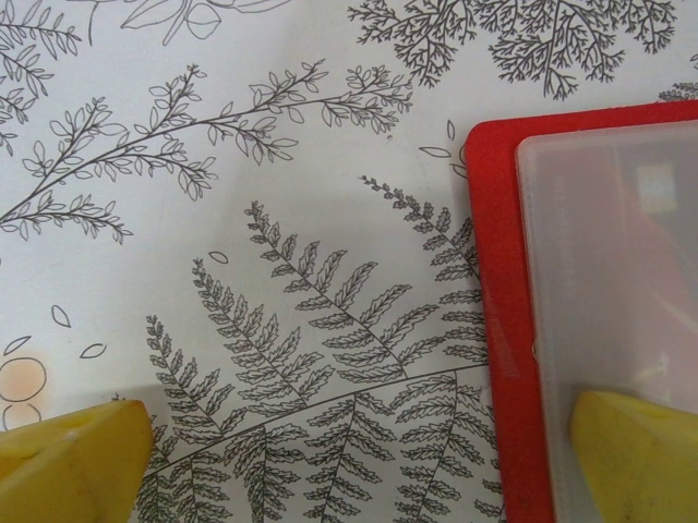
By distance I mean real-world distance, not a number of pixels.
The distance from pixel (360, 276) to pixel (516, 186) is 1.7 inches.
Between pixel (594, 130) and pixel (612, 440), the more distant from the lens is pixel (594, 130).
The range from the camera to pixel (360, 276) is 4.1 inches.
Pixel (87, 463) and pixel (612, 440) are 3.8 inches apart.
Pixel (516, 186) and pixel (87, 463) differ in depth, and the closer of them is pixel (87, 463).
